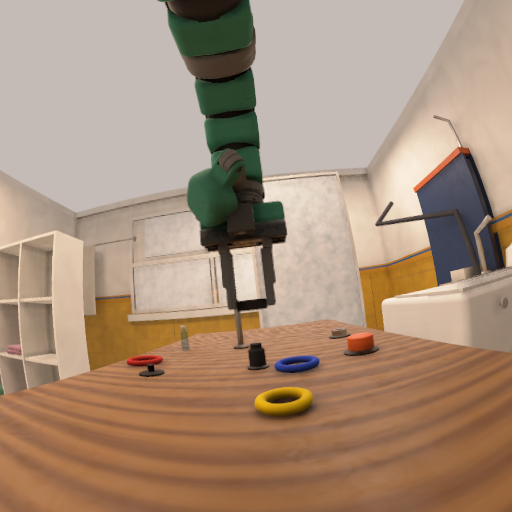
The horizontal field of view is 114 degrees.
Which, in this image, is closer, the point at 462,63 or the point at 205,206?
the point at 205,206

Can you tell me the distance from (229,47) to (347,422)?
0.404m

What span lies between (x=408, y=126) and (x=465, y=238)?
141.9cm

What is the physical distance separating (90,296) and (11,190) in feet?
5.949

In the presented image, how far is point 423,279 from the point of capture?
2292mm

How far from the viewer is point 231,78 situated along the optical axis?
10.73 inches

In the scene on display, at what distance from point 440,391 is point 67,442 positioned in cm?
41.1

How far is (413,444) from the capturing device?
0.456 ft

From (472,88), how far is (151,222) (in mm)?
3857

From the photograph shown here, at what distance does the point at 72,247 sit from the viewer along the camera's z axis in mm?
1743

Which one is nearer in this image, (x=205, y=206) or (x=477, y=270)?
(x=205, y=206)

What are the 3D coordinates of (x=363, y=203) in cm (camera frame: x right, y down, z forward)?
(148.7, -72.6, 330.2)

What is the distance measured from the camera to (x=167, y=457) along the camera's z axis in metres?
0.172

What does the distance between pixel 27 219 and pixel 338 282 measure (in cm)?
372.8

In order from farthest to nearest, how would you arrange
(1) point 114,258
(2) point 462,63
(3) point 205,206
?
(1) point 114,258 > (2) point 462,63 > (3) point 205,206

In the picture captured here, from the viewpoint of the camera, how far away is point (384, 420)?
195 mm

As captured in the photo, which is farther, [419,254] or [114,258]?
[114,258]

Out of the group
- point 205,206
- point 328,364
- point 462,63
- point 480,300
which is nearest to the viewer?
point 205,206

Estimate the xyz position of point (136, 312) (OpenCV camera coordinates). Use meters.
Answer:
(-1.609, 0.761, 3.158)

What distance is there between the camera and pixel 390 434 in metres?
0.166

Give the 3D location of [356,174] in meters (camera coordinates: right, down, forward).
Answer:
(1.425, -1.155, 3.338)

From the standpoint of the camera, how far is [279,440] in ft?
0.655

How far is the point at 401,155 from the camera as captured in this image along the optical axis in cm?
235.9
